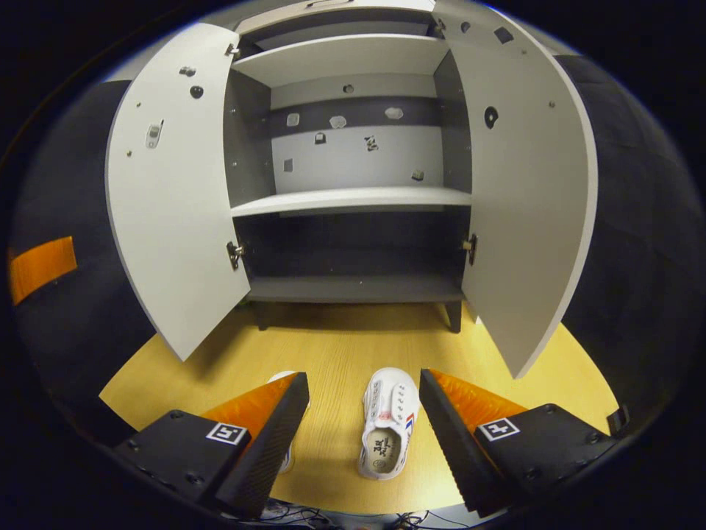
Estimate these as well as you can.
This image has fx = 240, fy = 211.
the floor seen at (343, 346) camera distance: 0.480 m
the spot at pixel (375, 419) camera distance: 0.242 m
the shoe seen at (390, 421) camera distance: 0.237 m
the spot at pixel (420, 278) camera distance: 0.497 m
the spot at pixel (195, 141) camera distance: 0.277 m
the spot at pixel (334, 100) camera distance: 0.516 m
